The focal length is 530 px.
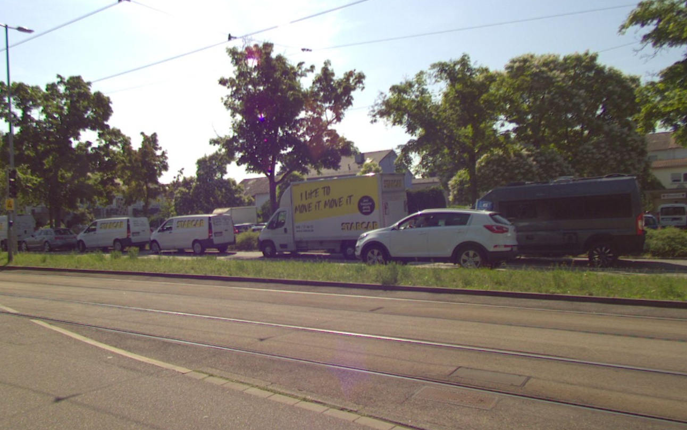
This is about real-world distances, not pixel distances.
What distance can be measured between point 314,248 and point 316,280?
9.51 m

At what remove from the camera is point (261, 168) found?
25694mm

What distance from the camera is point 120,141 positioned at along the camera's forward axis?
36953 mm

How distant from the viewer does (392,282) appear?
1131 centimetres

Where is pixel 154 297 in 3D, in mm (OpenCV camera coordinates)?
(-3982, 1685, 10758)

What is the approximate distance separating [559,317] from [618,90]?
121 feet

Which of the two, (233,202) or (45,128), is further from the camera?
(233,202)

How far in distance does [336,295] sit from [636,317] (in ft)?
16.5

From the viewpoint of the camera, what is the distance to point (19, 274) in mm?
16851

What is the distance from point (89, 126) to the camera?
34.6 metres

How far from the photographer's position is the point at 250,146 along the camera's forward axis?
26233 millimetres

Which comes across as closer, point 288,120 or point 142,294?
point 142,294

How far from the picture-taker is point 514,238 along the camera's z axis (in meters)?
13.3

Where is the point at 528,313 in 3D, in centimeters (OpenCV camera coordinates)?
(275, 144, 845)

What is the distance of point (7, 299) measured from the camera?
10.8 metres

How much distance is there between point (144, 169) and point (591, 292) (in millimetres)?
26604

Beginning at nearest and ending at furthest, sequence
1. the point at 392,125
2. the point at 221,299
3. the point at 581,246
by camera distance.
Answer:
the point at 221,299, the point at 581,246, the point at 392,125

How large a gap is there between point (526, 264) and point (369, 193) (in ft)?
25.7

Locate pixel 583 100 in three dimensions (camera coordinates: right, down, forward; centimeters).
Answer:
(1666, -785, 4012)

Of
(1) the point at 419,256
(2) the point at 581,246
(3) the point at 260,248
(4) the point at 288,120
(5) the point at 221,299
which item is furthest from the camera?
(4) the point at 288,120

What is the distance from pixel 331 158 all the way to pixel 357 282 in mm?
14907

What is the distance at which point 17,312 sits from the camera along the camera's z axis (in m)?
9.22
